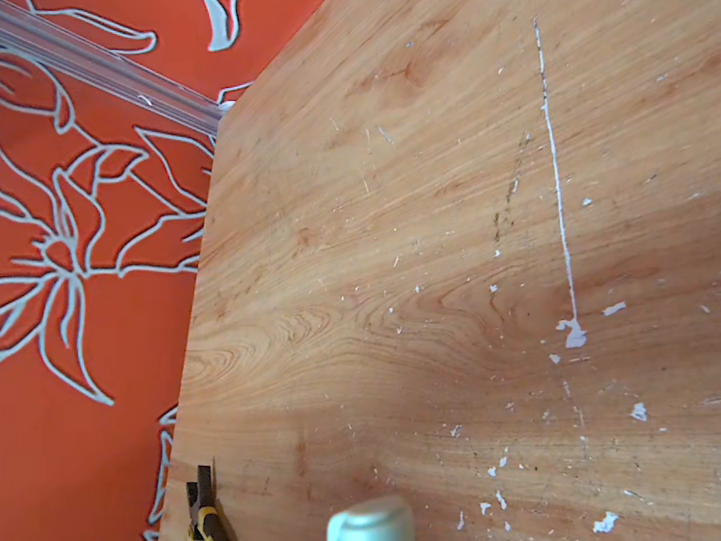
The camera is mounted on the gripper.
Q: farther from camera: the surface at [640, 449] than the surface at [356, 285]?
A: no
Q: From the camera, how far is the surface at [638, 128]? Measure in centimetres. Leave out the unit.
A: 24.4
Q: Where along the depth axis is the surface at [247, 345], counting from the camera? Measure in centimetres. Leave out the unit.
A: 54.6
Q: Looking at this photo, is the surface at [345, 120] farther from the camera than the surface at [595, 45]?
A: yes
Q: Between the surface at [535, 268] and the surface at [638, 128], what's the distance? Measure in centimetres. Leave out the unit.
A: 7.4
